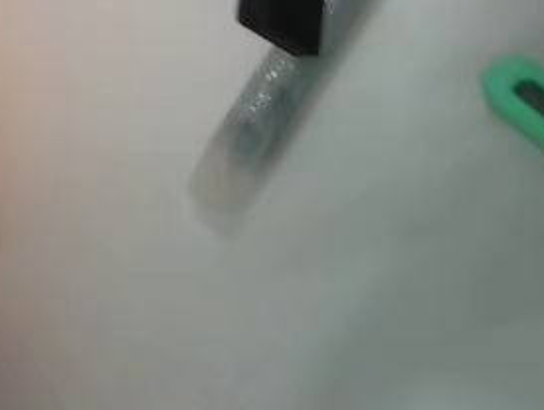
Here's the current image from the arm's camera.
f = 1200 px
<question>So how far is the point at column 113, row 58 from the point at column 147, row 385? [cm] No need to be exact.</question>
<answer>11 centimeters</answer>
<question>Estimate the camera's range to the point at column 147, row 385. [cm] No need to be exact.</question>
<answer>31 centimeters</answer>
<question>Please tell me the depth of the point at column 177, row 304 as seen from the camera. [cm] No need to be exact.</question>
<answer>32 centimeters</answer>
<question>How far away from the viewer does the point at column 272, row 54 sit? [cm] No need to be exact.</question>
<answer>34 centimeters</answer>
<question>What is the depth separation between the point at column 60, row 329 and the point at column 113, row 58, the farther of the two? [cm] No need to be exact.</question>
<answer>5 centimeters</answer>
